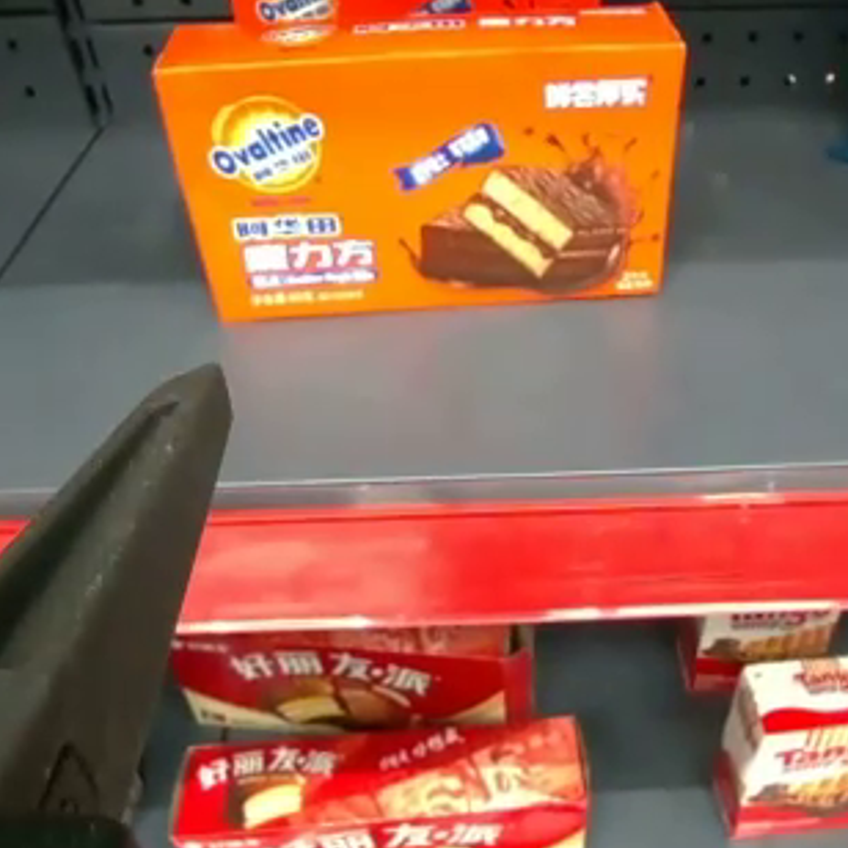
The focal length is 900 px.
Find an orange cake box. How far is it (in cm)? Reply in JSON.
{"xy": [425, 161], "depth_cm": 32.7}
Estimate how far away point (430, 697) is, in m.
0.641
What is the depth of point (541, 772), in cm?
55.2
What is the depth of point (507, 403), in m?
0.319
